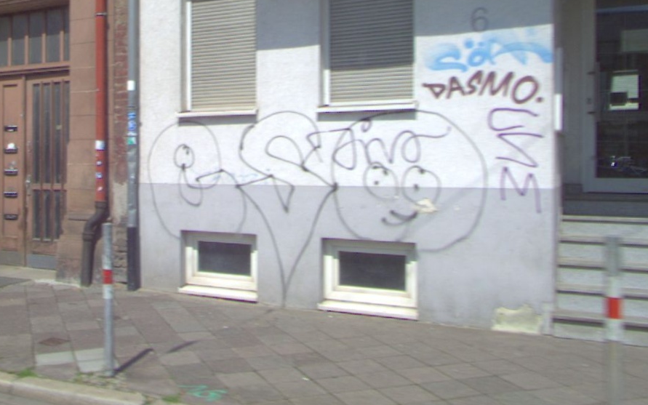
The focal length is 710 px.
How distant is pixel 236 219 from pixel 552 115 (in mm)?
3122

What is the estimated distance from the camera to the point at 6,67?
349 inches

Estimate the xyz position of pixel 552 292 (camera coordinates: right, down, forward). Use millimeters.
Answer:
(1842, 703, 6428)

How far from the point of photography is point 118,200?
7989 mm

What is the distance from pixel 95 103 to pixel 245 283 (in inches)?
107

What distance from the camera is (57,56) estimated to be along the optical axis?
8597 millimetres

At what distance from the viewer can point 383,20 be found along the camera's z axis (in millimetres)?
6977

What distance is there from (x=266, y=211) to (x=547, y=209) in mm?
2574

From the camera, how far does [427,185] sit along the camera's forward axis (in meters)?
6.79

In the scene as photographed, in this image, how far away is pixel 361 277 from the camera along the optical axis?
717 centimetres

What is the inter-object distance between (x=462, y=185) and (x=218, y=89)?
2.70 m

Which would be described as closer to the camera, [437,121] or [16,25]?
[437,121]

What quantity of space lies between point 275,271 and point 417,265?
139 centimetres

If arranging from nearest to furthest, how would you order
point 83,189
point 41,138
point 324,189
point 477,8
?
1. point 477,8
2. point 324,189
3. point 83,189
4. point 41,138

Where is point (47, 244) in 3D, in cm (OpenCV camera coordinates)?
(-355, 55, 881)

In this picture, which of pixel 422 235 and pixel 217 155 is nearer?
pixel 422 235

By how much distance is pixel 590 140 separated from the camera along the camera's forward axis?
8176mm

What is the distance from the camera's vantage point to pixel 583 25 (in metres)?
8.02

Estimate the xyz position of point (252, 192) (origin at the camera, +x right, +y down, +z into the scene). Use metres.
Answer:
(-0.74, -0.10, 7.36)

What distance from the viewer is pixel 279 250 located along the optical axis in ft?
23.9

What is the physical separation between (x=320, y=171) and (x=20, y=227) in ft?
14.4

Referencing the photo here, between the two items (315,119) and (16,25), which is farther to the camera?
(16,25)

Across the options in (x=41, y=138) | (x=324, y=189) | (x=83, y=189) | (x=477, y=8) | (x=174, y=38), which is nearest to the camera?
(x=477, y=8)
